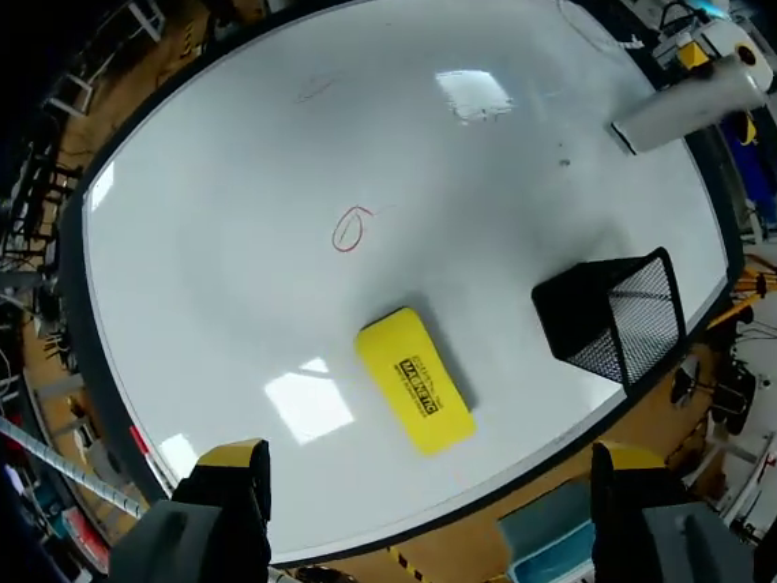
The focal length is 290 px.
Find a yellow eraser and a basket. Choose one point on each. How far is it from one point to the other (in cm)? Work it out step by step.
Yellow eraser: at (394, 346), depth: about 19.7 cm
Basket: at (610, 315), depth: about 14.2 cm
Gap in the image plane: about 12.9 cm
Depth gap = 19.7 - 14.2 = 5.5 cm
Straight-line distance = sqrt(gap in the image plane^2 + depth gap^2) = sqrt(12.9^2 + 5.5^2) = 14.0 cm
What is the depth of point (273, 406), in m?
0.212
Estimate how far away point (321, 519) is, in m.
0.227
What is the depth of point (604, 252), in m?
0.244
